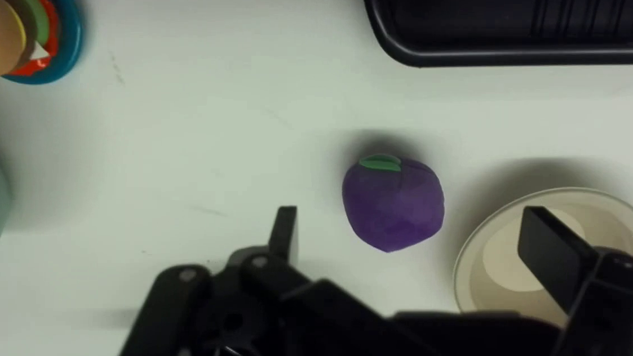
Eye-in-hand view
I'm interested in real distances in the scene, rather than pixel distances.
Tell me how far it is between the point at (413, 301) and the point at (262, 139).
roughly 21.1 cm
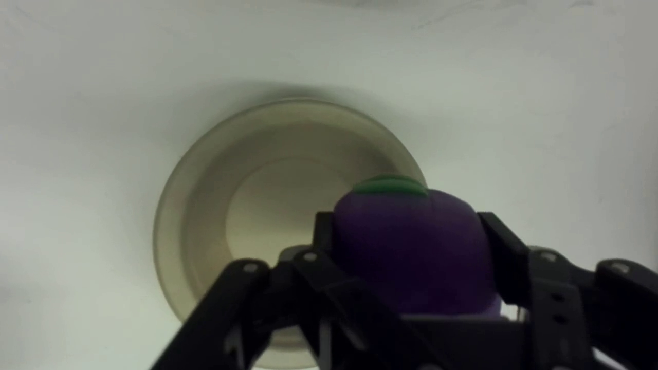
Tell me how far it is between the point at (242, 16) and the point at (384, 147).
roughly 11.2 cm
